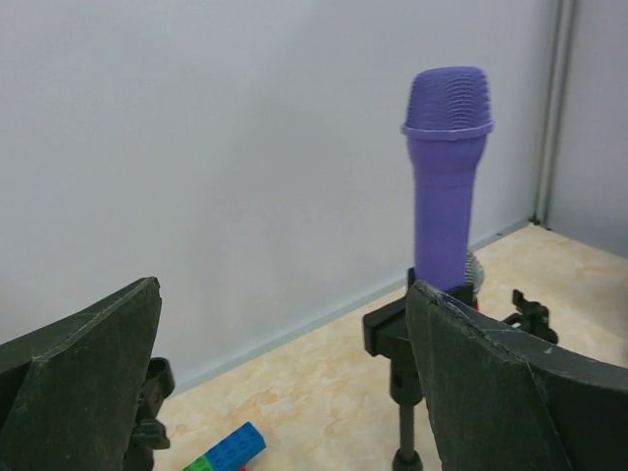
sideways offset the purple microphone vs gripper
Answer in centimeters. My estimate is 9.1 cm right.
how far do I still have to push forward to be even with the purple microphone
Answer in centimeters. Approx. 11.2 cm.
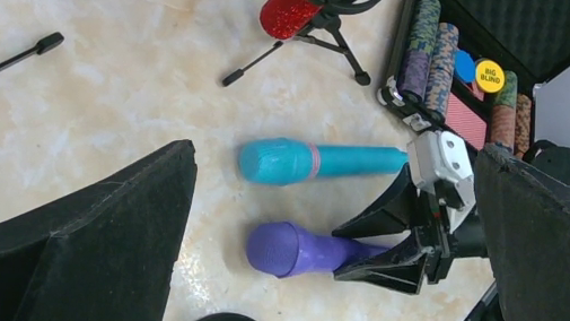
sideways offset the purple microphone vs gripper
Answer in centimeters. My estimate is 3.3 cm left.
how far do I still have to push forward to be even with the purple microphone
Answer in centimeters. Approx. 8.2 cm.
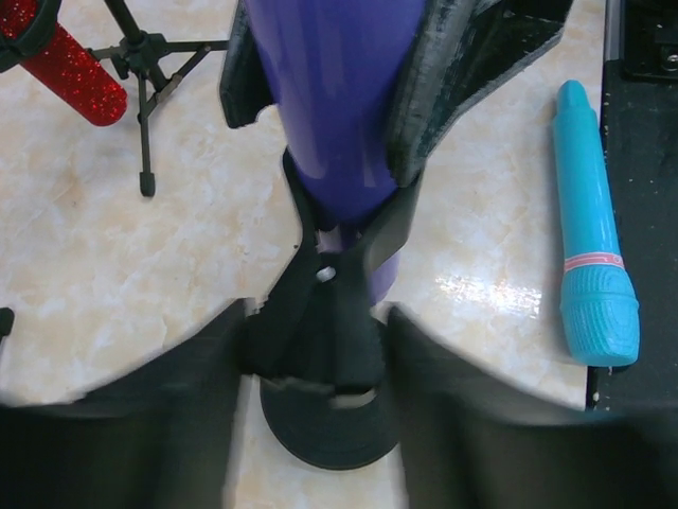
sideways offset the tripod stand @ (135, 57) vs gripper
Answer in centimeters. My estimate is 15.3 cm left.
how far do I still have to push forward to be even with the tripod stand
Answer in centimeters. Approx. 29.8 cm.
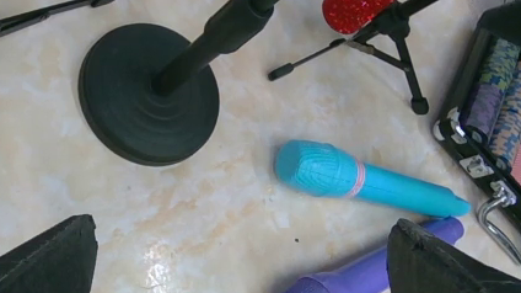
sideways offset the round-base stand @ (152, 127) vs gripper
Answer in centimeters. My estimate is 6.1 cm left.
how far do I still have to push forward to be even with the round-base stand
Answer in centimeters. Approx. 18.7 cm.
